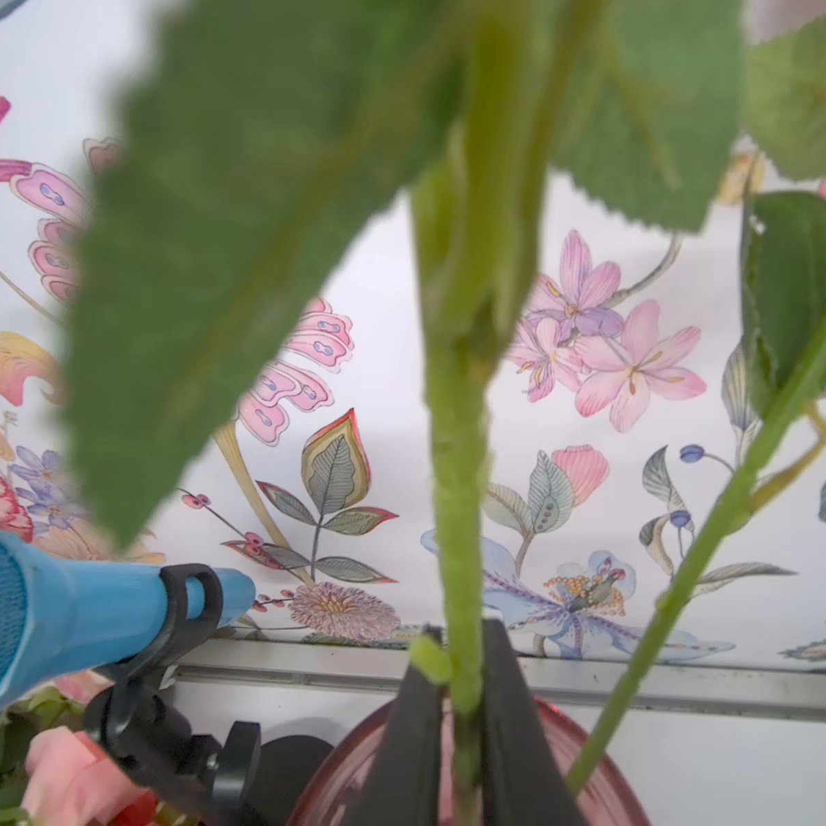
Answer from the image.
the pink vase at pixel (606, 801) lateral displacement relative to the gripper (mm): right 38
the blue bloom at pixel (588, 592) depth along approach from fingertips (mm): 166
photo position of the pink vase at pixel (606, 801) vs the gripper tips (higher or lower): lower
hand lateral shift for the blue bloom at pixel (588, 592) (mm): right 89
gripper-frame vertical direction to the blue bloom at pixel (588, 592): down
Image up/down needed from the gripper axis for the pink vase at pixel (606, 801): down
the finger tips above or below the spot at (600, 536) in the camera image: below
